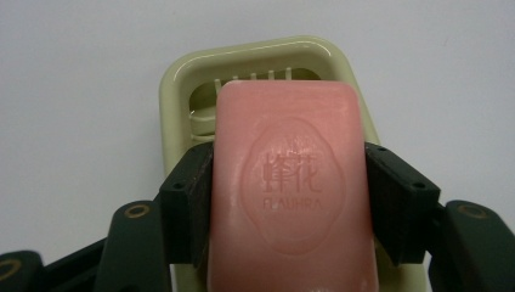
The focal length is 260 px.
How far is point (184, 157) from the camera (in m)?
0.084
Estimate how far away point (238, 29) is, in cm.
16.2
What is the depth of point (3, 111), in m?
0.142
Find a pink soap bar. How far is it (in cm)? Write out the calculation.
Position in the image: (292, 237)
Opposite edges: (213, 186), (366, 186)
Apparent size = 366 − 213 = 153 px
Real size ≈ 4.7 cm
Depth = focal length × real size ÷ apparent size = 260 × 4.7 ÷ 153 = 8.0 cm
